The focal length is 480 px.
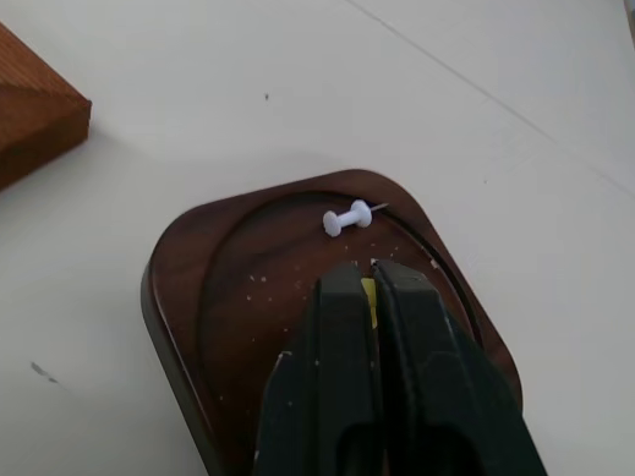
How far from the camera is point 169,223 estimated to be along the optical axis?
5.03 inches

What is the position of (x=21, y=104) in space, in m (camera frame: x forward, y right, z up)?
(0.111, -0.069, 0.031)

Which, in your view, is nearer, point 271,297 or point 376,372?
point 376,372

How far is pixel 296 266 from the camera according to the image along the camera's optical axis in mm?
127

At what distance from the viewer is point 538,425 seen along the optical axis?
15.6 centimetres

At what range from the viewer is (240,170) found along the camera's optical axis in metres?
0.149

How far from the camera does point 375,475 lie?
0.199ft

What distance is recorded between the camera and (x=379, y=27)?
0.748 ft

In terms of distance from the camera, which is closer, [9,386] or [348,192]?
[9,386]

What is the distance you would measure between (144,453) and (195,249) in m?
0.045

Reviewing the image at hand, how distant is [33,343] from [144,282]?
25 millimetres

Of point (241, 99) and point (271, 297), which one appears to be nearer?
point (271, 297)

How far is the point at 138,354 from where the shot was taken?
0.355 ft

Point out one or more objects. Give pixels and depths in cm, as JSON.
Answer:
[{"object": "white pushpin", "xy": [349, 218], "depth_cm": 13.9}, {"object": "small dark reddish-brown glossy tray", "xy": [223, 307], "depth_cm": 11.2}]

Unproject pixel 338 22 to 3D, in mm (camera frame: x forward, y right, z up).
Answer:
(212, 9, 96)

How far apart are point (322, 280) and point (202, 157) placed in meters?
0.073

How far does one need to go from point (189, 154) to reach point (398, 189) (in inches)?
2.61

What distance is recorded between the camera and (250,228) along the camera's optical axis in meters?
0.126
